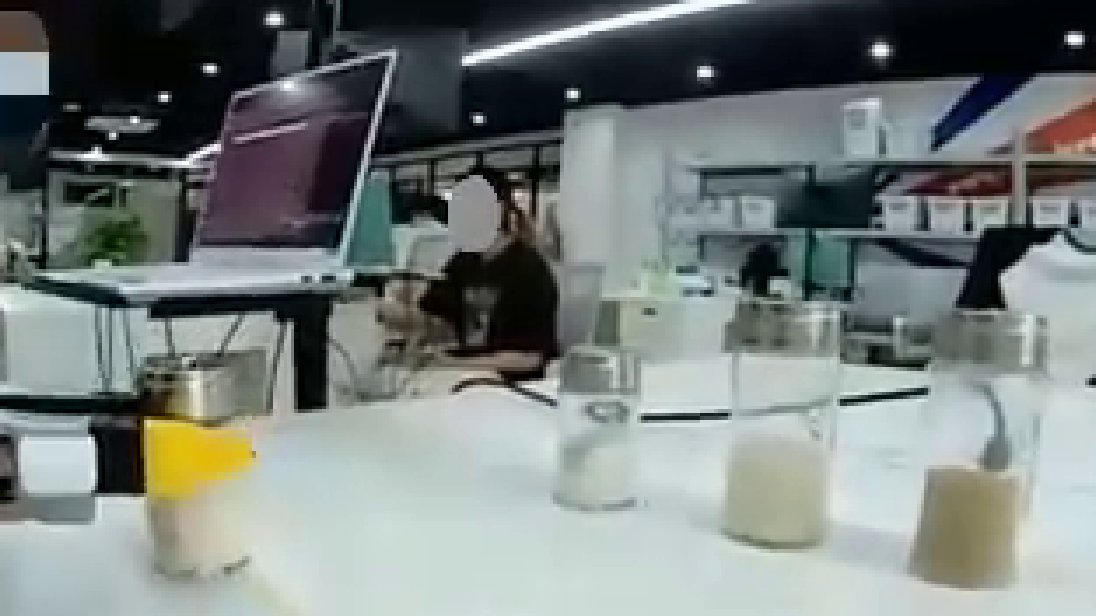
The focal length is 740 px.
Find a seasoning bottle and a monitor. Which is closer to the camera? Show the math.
Seasoning bottle: pixel (779, 337), depth: about 34.5 cm
Monitor: pixel (299, 138), depth: about 77.1 cm
Depths: 34.5 < 77.1
Closer: seasoning bottle
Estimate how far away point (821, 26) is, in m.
5.30
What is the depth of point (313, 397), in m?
0.84
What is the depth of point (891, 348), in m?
4.41
